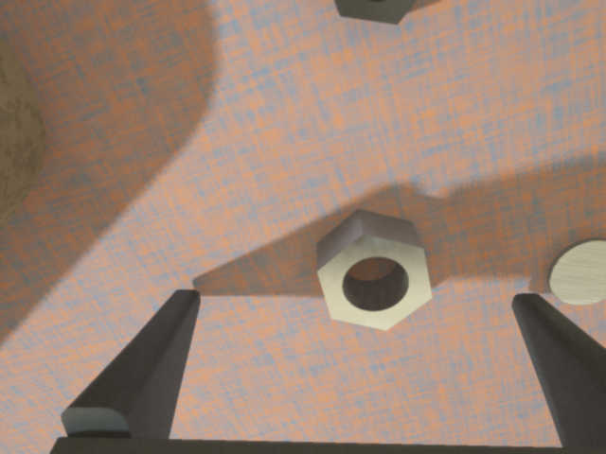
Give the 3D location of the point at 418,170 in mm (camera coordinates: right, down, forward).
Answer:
(28, -14, 118)

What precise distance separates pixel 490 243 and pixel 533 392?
0.06 m

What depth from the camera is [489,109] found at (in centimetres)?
11.1

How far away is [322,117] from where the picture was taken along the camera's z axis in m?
0.11

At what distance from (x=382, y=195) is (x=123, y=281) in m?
0.07

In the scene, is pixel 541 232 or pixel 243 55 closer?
pixel 243 55

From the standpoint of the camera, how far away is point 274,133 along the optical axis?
0.11 meters

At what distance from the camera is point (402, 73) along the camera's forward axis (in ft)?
0.35

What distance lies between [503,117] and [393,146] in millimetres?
26

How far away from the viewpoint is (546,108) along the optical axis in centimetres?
11.0

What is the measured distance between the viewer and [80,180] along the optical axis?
120mm

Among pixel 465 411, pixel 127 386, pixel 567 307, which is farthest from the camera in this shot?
pixel 465 411

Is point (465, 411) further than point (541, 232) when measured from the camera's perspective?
Yes

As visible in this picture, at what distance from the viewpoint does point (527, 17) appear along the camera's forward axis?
0.10 meters

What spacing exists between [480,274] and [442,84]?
2.13 inches

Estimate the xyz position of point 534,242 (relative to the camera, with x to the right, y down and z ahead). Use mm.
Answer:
(61, 4, 127)

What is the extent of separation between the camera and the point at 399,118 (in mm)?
112
